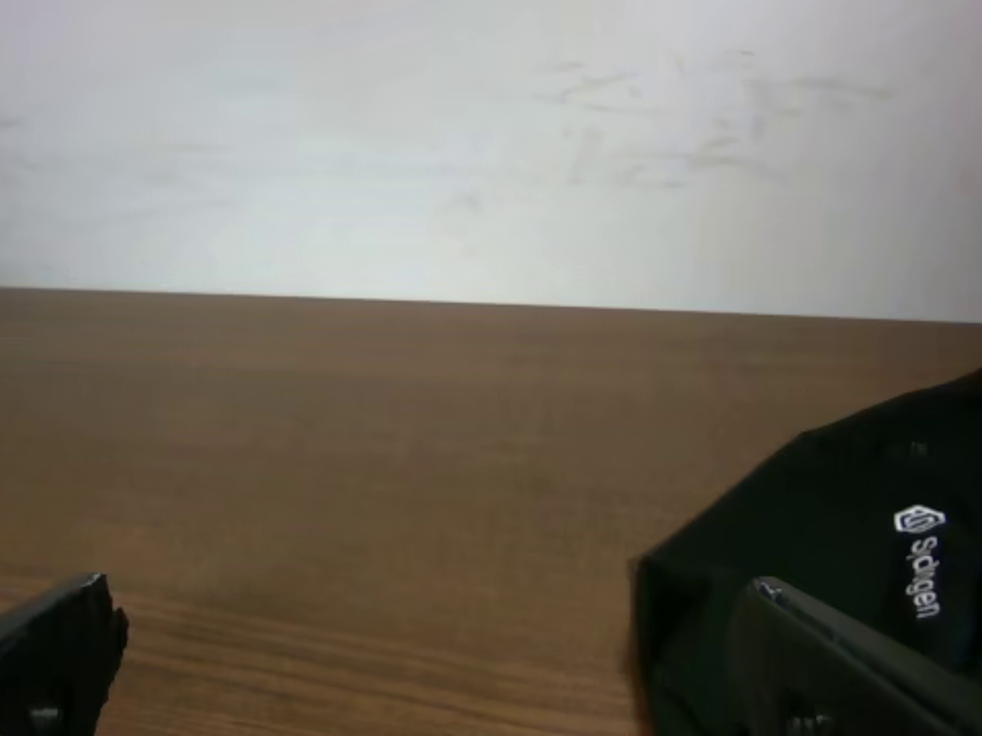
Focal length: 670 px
Is the small white logo at 917,520 at a distance of less than 530mm from the tips of the gripper fingers? (yes/no)

yes

whats the distance to the black garment at 964,450 from the gripper fingers
Report lengths in millimeters.

approx. 413mm

